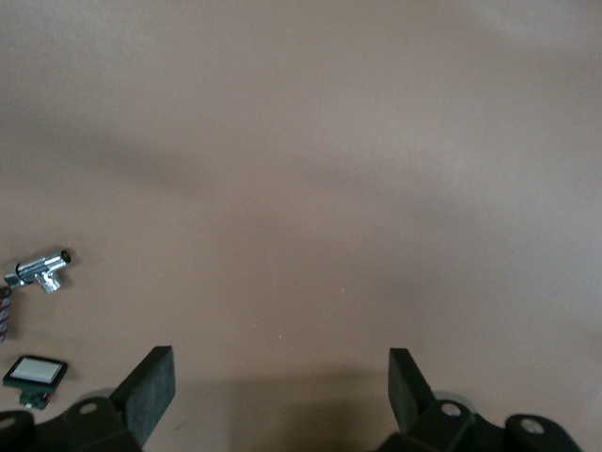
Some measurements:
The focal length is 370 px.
Q: Seen from the camera, which is farther off, pixel x=80, y=121 or pixel x=299, y=417?
A: Depth comparison of pixel x=80, y=121 and pixel x=299, y=417: the farther is pixel x=299, y=417.
Q: What's nearer the camera in this picture, pixel x=308, y=44 or pixel x=369, y=327?
A: Measured from the camera, the closer of pixel x=308, y=44 and pixel x=369, y=327 is pixel x=308, y=44.
Q: Which is the far one, pixel x=102, y=365 or pixel x=112, y=99?
A: Checking pixel x=102, y=365 against pixel x=112, y=99, the farther from the camera turns out to be pixel x=102, y=365.
Q: How far into the scene is pixel x=536, y=118, counting from the camera?
A: As far as I can tell, pixel x=536, y=118 is 15.7 in from the camera.
